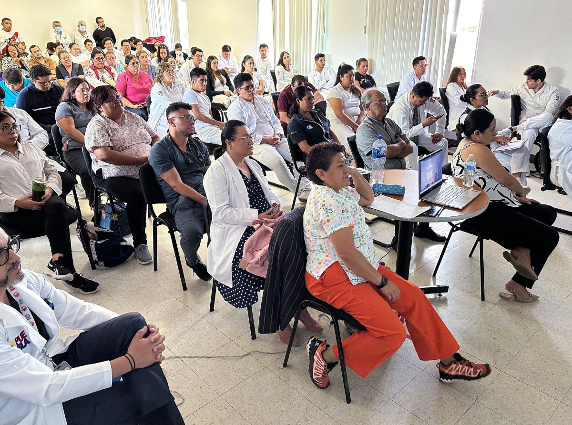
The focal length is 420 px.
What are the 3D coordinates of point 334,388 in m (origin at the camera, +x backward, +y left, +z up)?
(-2.00, -0.23, -0.83)

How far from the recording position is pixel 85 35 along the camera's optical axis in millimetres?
11750

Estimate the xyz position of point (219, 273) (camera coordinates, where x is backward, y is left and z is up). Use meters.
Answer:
(-2.31, 0.36, -0.33)

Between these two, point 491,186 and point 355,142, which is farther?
point 355,142

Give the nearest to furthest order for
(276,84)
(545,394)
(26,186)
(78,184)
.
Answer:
(545,394)
(26,186)
(78,184)
(276,84)

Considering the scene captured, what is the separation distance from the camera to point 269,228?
220 cm

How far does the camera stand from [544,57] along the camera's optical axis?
5535mm

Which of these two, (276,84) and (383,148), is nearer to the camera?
(383,148)

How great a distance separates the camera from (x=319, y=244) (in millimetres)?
1883

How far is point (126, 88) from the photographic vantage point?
5.86 meters

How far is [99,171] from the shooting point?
10.7 feet

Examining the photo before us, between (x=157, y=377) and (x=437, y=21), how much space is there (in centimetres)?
700

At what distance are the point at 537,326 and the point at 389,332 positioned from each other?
1.19 m

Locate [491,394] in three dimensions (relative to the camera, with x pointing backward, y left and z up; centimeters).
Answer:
(-194, -94, -84)

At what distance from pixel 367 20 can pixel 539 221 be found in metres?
6.39

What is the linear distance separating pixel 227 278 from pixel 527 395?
5.07 feet

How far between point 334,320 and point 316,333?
1.86ft

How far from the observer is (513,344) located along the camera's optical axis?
7.45 feet

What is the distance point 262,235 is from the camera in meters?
2.21

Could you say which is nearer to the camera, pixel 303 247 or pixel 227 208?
pixel 303 247

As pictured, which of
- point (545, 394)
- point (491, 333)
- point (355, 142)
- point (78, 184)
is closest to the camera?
point (545, 394)

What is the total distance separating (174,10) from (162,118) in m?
8.72

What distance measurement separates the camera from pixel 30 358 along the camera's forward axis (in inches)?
48.3
